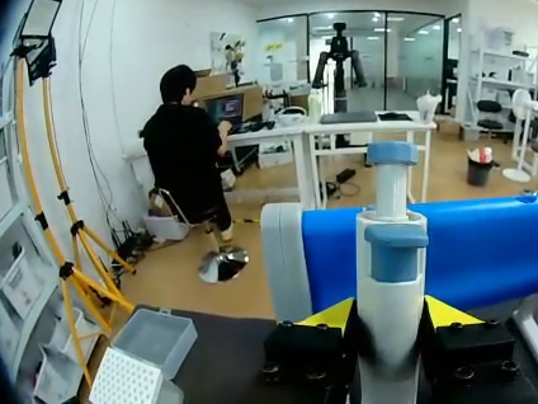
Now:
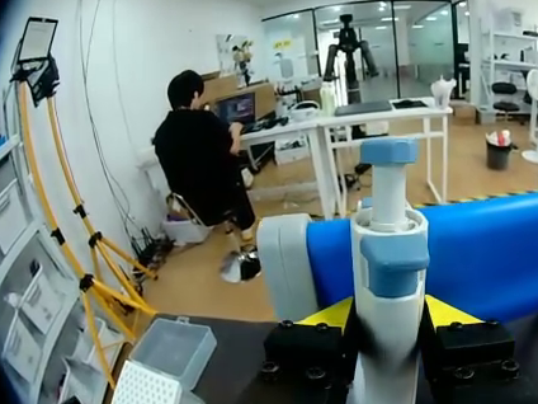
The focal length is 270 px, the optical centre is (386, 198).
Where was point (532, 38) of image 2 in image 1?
[521, 58]
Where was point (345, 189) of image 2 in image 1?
[326, 197]
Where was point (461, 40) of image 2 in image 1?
[451, 55]
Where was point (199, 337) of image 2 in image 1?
[181, 328]
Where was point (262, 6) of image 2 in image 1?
[258, 8]
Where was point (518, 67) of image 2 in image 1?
[505, 86]
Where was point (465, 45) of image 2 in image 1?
[454, 60]
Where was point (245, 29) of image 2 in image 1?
[239, 29]
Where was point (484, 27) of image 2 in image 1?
[474, 44]
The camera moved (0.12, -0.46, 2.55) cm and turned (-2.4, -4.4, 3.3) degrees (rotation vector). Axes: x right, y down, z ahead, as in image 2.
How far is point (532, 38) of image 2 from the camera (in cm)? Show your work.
Match in image 1: (521, 58)
Lens distortion: too large to triangulate
Depth ≈ 343.4 cm
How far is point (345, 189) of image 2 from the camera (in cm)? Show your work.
Match in image 1: (326, 197)
Lens distortion: small
With the camera's turn undone = (326, 197) rotated by (2.4, 4.4, -3.3) degrees = (347, 189)
Disparity in x = 347 - 345 = 2 px, too small to triangulate
Depth ≈ 223.7 cm
